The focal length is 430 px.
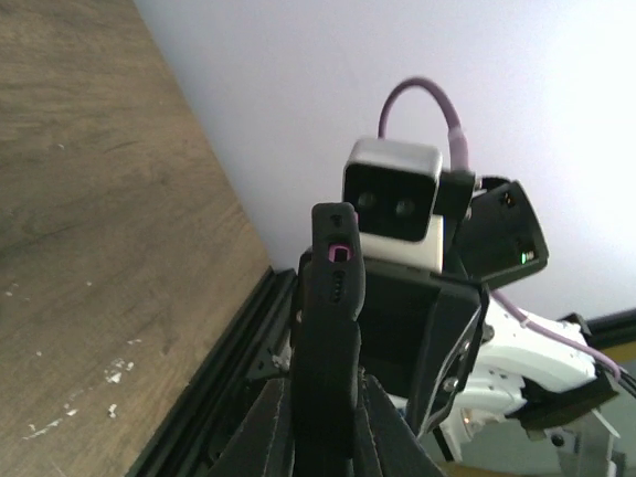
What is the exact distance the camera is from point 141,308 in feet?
1.416

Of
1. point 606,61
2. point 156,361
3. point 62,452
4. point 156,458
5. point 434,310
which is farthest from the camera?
point 606,61

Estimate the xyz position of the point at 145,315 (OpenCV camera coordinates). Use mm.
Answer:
(-173, 77, 432)

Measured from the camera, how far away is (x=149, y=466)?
373mm

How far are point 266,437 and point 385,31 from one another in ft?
2.180

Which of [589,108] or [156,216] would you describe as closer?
[156,216]

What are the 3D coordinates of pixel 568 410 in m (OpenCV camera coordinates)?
(0.264, 0.181, 0.450)

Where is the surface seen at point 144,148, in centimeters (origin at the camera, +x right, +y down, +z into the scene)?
(-21.2, -11.0, 52.6)

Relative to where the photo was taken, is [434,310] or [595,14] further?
[595,14]

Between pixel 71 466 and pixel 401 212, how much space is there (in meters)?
0.304

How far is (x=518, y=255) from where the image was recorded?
0.273 meters

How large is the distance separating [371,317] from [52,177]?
1.084 ft

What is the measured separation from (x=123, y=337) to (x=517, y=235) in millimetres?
344

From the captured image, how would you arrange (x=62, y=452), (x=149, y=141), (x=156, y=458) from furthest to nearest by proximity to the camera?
(x=149, y=141) → (x=156, y=458) → (x=62, y=452)

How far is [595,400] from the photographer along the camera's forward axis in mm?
433

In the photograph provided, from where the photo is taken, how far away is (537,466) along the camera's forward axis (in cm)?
294.9

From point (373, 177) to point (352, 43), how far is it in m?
0.522

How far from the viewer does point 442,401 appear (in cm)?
20.7

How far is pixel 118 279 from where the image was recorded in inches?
16.39

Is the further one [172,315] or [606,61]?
[606,61]

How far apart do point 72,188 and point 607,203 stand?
28.23 inches

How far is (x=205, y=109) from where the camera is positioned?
2.345ft

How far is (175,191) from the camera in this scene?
55.5 centimetres
